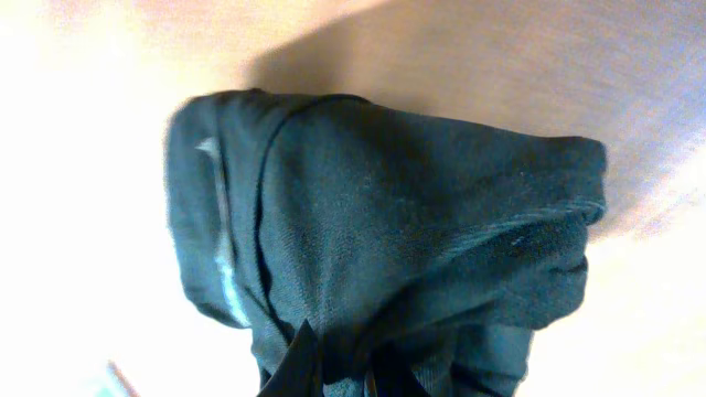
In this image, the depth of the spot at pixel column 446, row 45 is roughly 158 mm.
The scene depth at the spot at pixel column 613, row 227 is 140 mm.
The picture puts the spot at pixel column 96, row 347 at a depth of 408 mm.
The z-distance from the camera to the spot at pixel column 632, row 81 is 128 mm.
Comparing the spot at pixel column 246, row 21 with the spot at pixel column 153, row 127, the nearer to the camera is the spot at pixel column 246, row 21.
